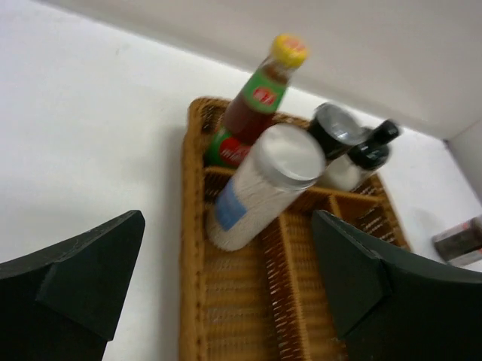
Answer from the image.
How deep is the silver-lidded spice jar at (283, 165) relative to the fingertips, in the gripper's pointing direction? Estimated 74 millimetres.
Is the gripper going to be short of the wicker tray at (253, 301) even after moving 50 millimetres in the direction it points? no
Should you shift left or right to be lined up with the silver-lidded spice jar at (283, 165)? Going by the photo, right.
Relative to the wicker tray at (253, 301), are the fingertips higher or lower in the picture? The fingertips are higher in the picture.
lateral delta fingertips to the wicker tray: That's 24 millimetres right.
